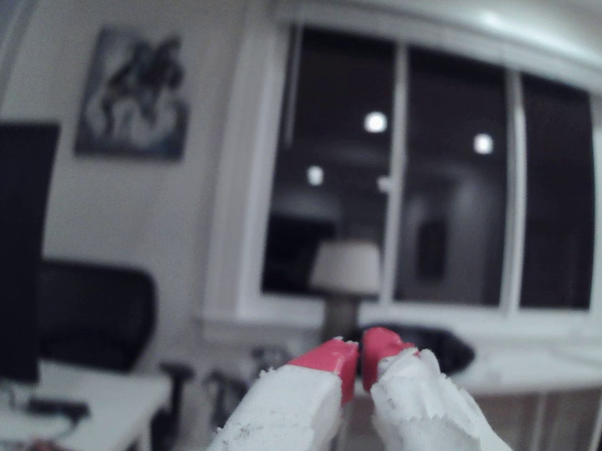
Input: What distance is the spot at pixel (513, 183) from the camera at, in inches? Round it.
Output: 83 inches
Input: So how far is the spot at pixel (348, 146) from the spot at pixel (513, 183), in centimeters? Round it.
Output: 74 centimeters
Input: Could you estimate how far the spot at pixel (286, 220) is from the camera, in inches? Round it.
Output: 78 inches
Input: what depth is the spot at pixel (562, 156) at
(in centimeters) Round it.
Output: 216 centimeters
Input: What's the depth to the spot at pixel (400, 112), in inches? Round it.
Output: 82 inches
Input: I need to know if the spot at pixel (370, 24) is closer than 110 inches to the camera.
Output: yep
